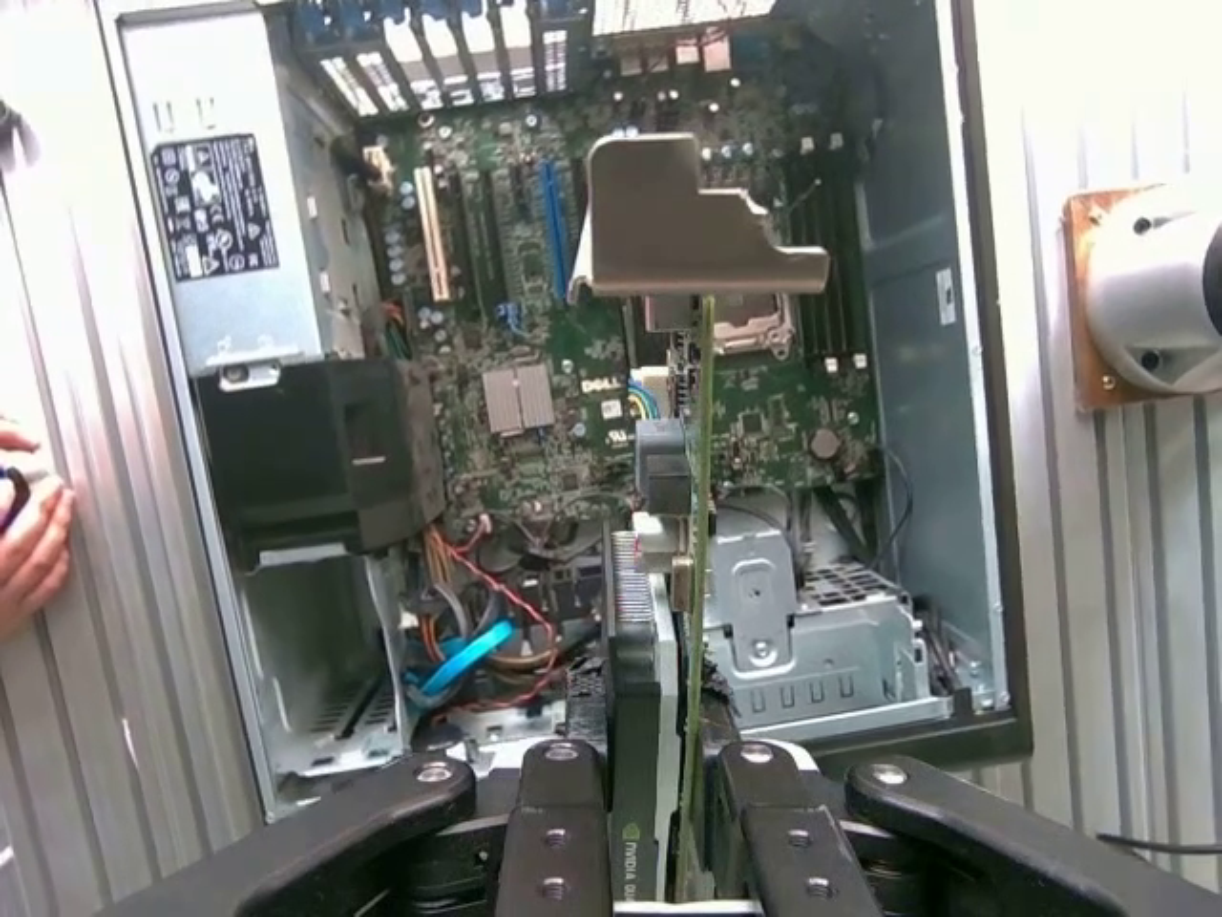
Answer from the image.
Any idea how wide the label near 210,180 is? 5 cm
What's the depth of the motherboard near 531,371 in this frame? 51 cm
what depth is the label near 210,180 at 36 cm
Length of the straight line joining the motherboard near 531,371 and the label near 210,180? 22 cm
